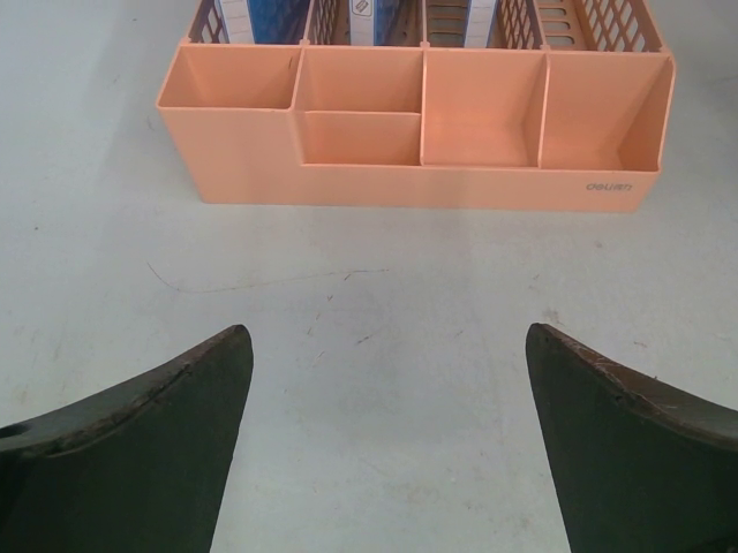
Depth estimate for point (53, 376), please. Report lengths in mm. Estimated at 308 mm.
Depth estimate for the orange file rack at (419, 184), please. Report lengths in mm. Estimated at 345 mm.
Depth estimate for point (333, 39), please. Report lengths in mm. Estimated at 375 mm.
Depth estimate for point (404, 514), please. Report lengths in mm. Estimated at 259 mm.
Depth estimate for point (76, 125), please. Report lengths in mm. Estimated at 424 mm.
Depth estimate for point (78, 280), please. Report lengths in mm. Estimated at 343 mm.
